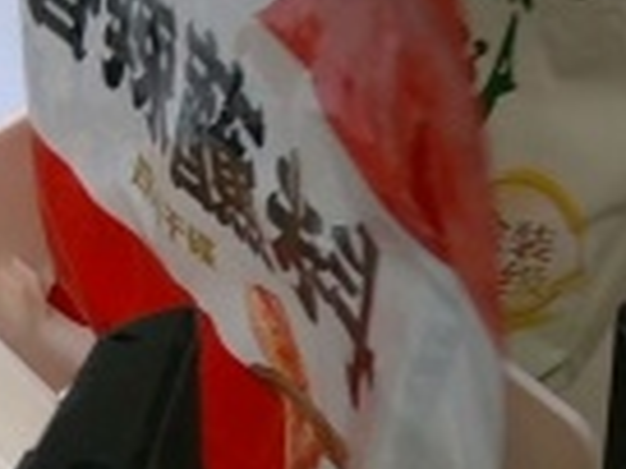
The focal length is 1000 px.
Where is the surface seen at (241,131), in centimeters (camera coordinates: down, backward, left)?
(-1.2, -12.0, 0.8)

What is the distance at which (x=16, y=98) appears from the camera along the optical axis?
0.955 feet

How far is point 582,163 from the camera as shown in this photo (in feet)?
0.525

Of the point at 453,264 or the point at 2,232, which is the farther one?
the point at 2,232

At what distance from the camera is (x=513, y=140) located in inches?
6.63

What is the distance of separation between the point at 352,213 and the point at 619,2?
71 mm

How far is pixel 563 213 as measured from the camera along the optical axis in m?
0.163

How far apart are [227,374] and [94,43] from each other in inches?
2.28

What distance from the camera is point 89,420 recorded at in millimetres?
80

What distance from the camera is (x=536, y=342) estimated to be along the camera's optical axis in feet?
0.543

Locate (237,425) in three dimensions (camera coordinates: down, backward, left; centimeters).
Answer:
(2.9, -14.7, 1.1)

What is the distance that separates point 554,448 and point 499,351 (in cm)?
7.5

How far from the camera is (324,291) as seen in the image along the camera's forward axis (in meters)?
0.115

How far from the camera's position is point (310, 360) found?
127 mm

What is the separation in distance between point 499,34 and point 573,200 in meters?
0.030

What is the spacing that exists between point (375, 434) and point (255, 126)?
0.124 feet

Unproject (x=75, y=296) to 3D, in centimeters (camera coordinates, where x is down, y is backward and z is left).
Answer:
(1.2, -18.9, 4.5)

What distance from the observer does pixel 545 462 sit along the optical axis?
0.147 meters
